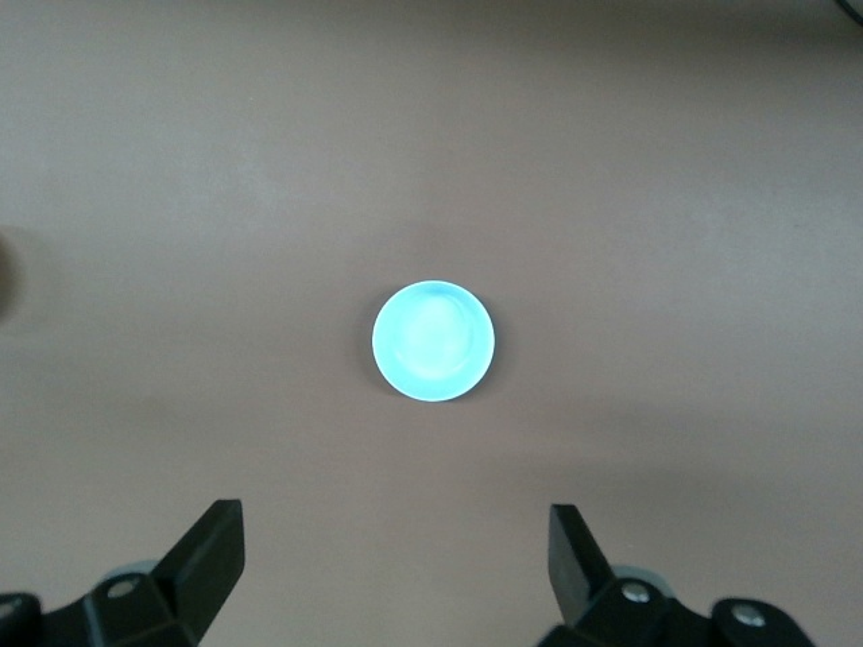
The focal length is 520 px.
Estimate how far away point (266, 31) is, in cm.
53.0
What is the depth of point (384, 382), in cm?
56.2
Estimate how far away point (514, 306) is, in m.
0.551
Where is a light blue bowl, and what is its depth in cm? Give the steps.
Position in the image: (433, 336)
Edges: (372, 341), (494, 341)
Size in the image = 494 - 372 = 122 px
True size ≈ 12.2 cm
Distance = focal length * true size / size in the image = 520 * 12.2 / 122 = 52.0 cm
